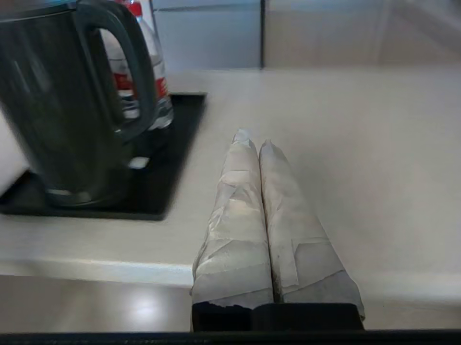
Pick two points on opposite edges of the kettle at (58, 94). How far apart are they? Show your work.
Actual size ≈ 17.6 cm
Edges: (6, 120), (147, 51)
Apparent size = √((147 − 6)² + (120 − 51)²) = 157 px
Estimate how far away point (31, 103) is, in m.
0.318
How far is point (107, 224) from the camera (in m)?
0.390
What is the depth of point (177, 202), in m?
0.416
